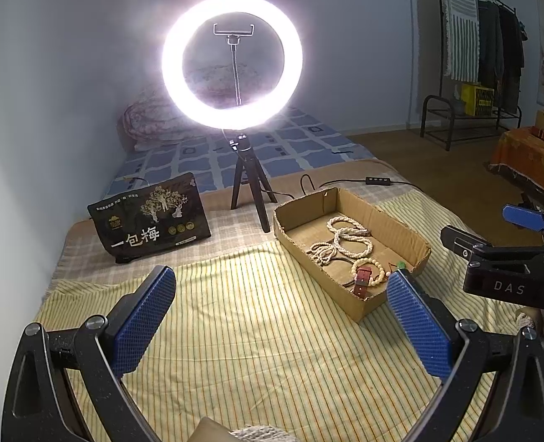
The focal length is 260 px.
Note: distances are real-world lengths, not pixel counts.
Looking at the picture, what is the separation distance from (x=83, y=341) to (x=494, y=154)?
79.59 inches

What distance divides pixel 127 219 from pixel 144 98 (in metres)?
0.827

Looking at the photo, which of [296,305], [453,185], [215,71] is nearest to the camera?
[296,305]

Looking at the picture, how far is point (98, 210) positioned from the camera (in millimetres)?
430

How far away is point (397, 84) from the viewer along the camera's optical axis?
5.830ft

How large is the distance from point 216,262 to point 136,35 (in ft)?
4.917

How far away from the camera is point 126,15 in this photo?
3.224ft

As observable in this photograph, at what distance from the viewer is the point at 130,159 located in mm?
1095

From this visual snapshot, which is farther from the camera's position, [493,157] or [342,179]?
[493,157]

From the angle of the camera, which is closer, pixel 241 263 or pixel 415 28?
pixel 241 263

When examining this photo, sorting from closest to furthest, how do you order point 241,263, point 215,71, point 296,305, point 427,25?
point 296,305, point 241,263, point 215,71, point 427,25

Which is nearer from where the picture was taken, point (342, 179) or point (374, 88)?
point (342, 179)

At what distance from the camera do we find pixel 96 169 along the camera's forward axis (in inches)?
31.59

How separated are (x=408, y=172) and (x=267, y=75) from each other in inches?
50.86

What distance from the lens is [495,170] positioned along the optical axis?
1246 millimetres

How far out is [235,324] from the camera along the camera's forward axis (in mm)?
368

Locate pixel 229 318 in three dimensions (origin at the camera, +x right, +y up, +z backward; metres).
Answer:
(-0.066, -0.152, -0.379)

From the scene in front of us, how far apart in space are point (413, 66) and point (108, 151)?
7.661 ft

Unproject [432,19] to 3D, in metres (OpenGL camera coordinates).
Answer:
(1.445, 1.765, -1.432)

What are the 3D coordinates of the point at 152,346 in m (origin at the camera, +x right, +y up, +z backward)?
(-0.184, -0.198, -0.336)

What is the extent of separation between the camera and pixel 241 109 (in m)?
0.449

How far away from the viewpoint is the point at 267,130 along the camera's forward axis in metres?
1.183

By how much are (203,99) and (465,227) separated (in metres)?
0.613
